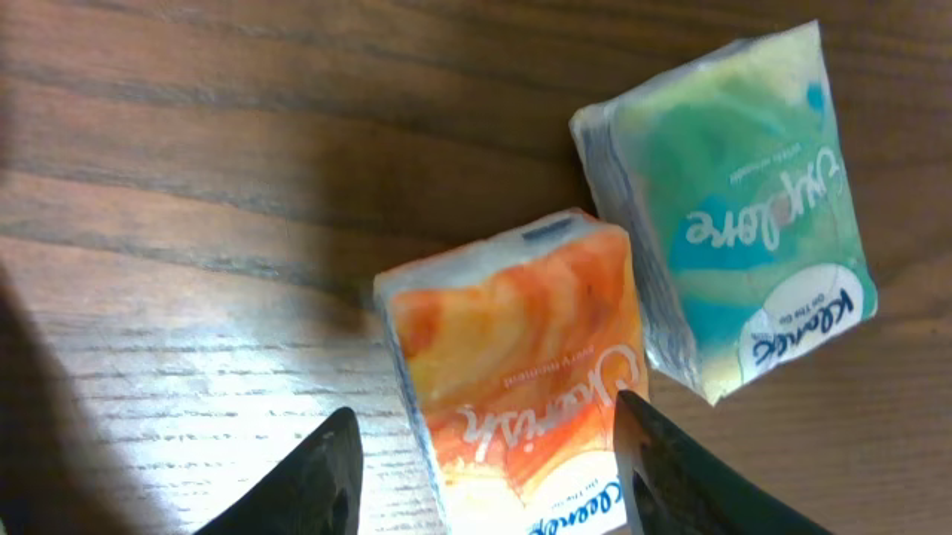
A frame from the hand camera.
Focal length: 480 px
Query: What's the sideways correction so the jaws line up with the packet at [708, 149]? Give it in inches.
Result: right: 1.9
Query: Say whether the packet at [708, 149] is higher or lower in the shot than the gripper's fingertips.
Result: higher
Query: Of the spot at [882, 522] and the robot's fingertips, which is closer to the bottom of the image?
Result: the spot at [882, 522]
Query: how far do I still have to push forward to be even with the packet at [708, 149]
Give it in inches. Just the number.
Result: 1.1
